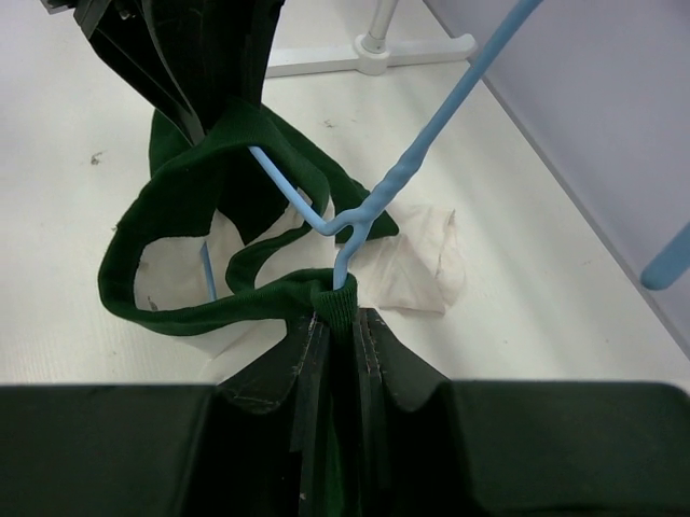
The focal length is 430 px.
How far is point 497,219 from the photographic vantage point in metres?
0.536

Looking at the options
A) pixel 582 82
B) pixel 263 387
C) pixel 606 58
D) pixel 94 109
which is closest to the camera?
pixel 263 387

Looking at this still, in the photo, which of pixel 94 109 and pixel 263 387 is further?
pixel 94 109

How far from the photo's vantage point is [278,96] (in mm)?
556

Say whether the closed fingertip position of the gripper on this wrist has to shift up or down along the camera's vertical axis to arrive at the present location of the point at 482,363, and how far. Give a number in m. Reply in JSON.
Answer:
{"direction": "down", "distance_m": 0.088}

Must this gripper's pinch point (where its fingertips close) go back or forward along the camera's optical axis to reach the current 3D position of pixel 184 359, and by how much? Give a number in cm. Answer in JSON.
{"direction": "forward", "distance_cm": 22.3}

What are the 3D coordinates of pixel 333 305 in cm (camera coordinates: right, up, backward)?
(-0.2, -1.4, -12.2)

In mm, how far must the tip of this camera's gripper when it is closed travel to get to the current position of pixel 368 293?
293

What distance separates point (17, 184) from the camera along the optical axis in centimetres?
41.6

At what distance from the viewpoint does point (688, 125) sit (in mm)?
467

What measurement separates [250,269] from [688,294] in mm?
555

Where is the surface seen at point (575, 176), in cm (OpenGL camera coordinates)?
(33.7, 11.6, -60.6)

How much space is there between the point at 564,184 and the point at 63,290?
638 mm

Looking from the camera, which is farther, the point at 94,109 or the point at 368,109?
the point at 368,109

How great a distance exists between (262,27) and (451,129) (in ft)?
1.547

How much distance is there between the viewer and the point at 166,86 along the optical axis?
0.192 meters

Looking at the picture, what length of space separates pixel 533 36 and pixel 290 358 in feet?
2.234

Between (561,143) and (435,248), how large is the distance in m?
0.295

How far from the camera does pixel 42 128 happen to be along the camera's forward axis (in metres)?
0.454

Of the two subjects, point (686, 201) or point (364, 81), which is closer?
point (686, 201)

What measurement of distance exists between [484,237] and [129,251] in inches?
16.49

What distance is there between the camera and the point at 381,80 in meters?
0.619

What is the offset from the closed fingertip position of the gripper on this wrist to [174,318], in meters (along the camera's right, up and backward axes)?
(-0.072, -0.005, -0.032)

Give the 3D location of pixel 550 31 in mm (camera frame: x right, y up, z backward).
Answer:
(290, 312, -581)

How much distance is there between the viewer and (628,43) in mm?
499

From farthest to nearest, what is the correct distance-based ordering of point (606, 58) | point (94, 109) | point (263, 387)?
point (606, 58), point (94, 109), point (263, 387)

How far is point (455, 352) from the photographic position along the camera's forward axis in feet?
1.416
